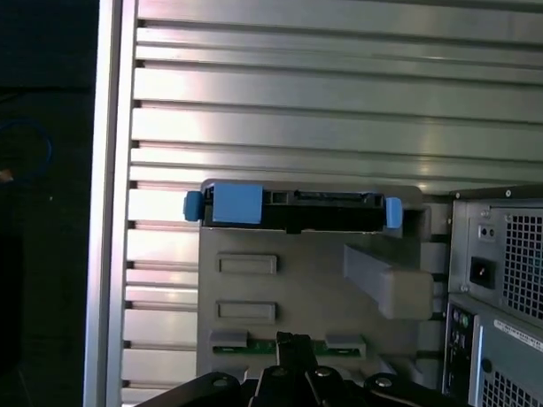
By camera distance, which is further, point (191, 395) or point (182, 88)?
point (182, 88)

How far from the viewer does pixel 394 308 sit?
20.3 centimetres

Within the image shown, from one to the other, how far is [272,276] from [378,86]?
0.216 meters

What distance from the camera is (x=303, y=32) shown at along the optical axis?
0.349 meters

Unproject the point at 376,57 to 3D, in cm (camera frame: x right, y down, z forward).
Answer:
(10.5, -14.6, 35.0)

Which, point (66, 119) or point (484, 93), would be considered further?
point (66, 119)

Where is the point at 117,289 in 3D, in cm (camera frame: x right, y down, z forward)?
(-15.1, 8.5, 34.2)

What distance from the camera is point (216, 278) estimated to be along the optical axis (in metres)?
0.337

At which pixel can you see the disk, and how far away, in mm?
(291, 209), 191 mm

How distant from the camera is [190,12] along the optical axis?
0.347m

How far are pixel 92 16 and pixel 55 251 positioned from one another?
788mm

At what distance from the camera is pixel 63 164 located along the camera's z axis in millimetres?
1157

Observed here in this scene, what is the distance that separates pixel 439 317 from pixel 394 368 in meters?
0.070

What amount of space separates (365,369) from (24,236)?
122.6 cm

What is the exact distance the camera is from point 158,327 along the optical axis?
34.4cm

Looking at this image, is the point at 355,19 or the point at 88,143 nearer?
the point at 355,19

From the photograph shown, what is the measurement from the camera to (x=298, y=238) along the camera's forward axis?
1.115ft

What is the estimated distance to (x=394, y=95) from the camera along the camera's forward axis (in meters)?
0.350
